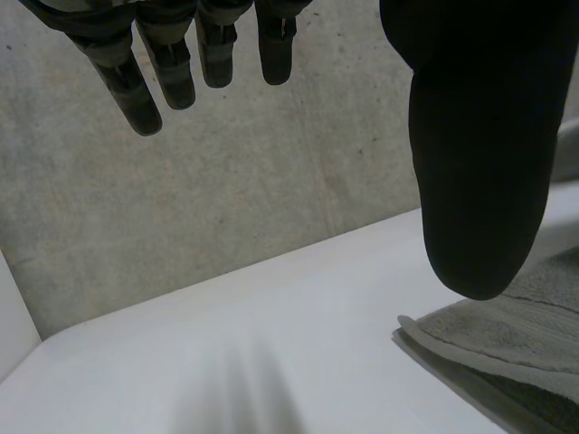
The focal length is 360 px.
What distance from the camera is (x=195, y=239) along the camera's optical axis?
666mm

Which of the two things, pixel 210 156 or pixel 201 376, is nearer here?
pixel 201 376

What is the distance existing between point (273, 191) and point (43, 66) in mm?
435

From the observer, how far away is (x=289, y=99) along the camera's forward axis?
0.676 metres

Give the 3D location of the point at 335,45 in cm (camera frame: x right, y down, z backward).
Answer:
(8.7, -33.8, -68.4)

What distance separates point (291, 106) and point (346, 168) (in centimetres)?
16.5

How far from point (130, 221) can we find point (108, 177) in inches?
3.33

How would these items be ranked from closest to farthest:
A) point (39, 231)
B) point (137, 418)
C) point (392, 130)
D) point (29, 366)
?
point (137, 418)
point (29, 366)
point (39, 231)
point (392, 130)

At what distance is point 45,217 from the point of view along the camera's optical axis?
0.604 meters

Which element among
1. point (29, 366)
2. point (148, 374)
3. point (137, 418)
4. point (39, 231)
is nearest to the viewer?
point (137, 418)

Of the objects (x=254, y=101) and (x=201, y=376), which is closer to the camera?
(x=201, y=376)

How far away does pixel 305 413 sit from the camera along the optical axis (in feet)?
0.862

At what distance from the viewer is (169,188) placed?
0.645 metres

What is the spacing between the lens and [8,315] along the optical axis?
0.548m

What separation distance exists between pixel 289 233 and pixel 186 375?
0.384 meters

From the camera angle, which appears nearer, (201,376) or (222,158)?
(201,376)

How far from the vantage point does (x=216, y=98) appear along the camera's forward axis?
0.644 meters

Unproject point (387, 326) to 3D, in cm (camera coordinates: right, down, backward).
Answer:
(9.9, 10.9, -36.1)

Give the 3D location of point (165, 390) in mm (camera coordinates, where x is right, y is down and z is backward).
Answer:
(-123, 167, -346)

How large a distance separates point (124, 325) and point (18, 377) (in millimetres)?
142

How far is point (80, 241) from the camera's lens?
62.1cm

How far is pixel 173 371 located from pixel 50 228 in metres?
0.397

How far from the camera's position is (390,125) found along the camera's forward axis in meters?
0.730
